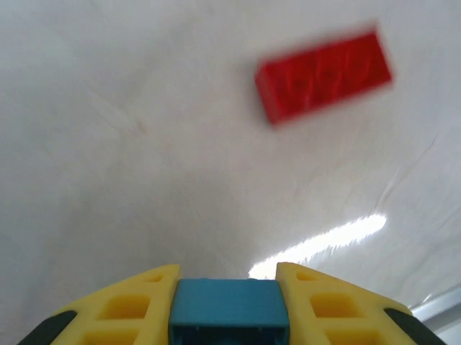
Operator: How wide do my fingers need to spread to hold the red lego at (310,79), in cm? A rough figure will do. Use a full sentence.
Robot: To grasp the red lego at (310,79), the gripper must open about 3 centimeters.
